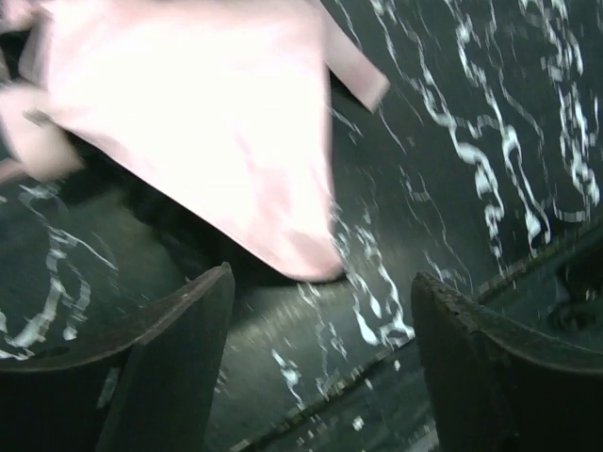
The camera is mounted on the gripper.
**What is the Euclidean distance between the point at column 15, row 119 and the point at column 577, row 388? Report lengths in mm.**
Around 242 millimeters, point to point.

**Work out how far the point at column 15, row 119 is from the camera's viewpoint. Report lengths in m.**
Approximately 0.203 meters.

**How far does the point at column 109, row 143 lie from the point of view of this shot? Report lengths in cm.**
17.9 centimeters or so.

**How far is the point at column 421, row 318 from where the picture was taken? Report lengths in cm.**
The point at column 421, row 318 sits about 13.3 centimeters away.

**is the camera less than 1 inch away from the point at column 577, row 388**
no

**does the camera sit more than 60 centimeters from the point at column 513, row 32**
no

